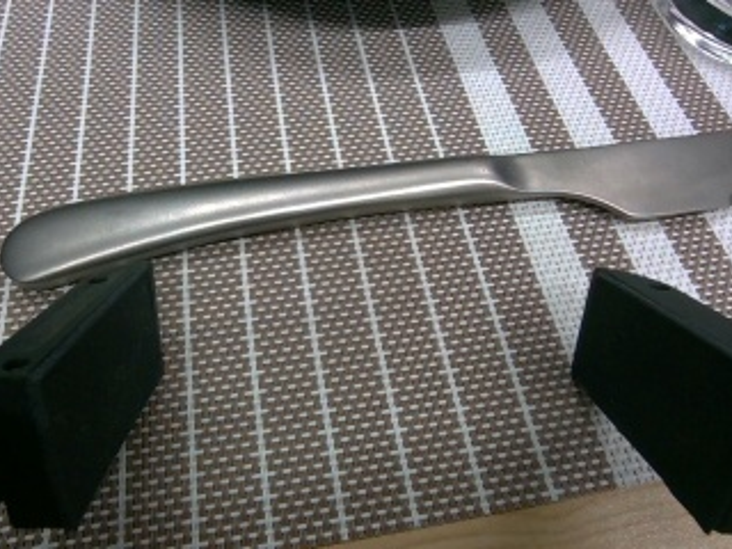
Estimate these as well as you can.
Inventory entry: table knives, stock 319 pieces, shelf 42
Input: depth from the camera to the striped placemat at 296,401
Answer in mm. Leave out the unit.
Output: 96
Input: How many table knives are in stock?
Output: There are 319 pieces in stock.
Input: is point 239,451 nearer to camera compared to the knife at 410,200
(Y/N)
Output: Y
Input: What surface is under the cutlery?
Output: It is lying on a brown and white striped woven placemat.
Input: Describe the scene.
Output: A metal knife lies across a woven placemat with brown and white stripes. Two black gripper fingers show at the left and right edges, and parts of a dark object and a shiny, clear-looking object are visible along the top. A bit of light wood shows at the bottom.
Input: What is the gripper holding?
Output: Nothing; it's open.
